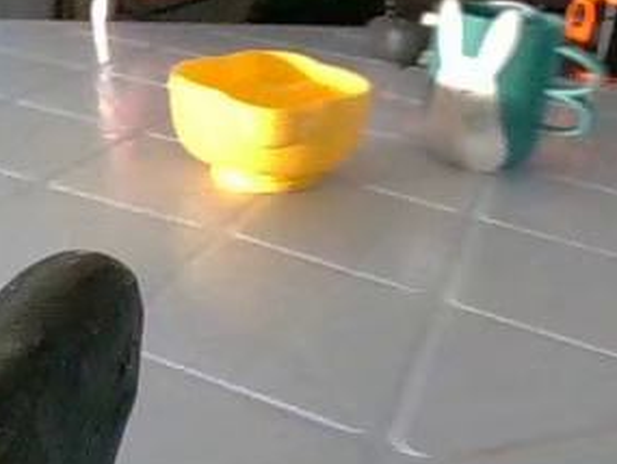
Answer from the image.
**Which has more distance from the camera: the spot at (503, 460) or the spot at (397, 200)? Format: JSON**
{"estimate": "spot at (397, 200)"}

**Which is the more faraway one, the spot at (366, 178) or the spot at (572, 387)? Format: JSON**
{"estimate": "spot at (366, 178)"}

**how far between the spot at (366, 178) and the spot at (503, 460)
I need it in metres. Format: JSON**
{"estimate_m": 0.264}

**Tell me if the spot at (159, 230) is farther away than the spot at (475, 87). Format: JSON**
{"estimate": false}

